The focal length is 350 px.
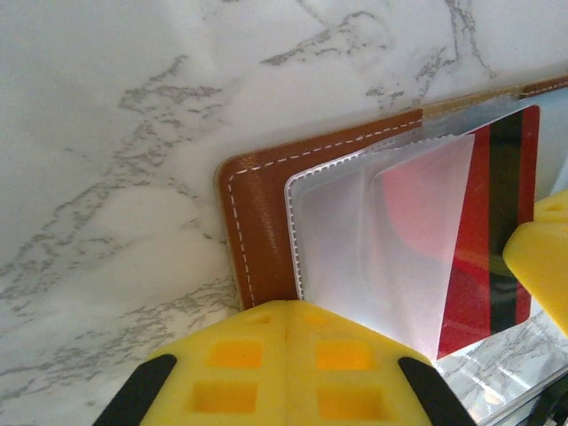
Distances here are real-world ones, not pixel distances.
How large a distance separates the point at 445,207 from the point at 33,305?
0.10 m

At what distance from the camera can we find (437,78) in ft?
0.31

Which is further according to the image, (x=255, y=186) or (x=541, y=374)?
(x=541, y=374)

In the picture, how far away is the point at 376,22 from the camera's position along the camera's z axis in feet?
0.25

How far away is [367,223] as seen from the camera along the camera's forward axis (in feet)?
0.30

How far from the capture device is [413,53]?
0.09 meters

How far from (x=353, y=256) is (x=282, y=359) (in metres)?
0.04

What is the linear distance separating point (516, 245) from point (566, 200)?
2.5cm

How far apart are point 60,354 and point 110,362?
10 mm

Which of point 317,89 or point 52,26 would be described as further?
point 317,89

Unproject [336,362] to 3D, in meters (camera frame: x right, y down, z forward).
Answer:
(0.011, 0.031, 0.071)

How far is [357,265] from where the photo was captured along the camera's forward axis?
9.3cm

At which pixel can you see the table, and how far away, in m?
(133, 106), 0.058 m

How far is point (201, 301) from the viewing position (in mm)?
81

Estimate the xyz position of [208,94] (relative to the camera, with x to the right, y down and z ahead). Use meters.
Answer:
(-0.014, -0.022, 0.064)

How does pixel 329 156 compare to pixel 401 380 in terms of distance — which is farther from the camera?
pixel 329 156

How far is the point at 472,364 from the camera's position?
19.2 cm

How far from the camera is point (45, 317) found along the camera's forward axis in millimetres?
64
